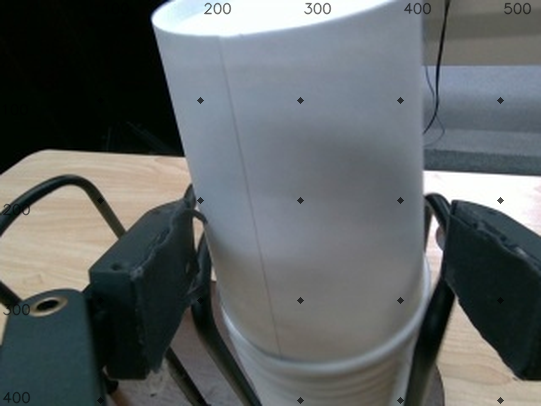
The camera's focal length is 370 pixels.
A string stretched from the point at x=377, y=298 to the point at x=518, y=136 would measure 1.661 m.
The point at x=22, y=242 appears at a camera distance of 0.373 m.
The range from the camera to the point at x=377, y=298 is 0.100 m.
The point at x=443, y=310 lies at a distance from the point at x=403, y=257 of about 0.016 m.
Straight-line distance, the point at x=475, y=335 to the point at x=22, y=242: 0.403 m.
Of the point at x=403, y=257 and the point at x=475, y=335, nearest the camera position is the point at x=403, y=257.
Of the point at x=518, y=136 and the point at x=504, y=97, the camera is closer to the point at x=518, y=136.
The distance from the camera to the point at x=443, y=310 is 0.091 m.
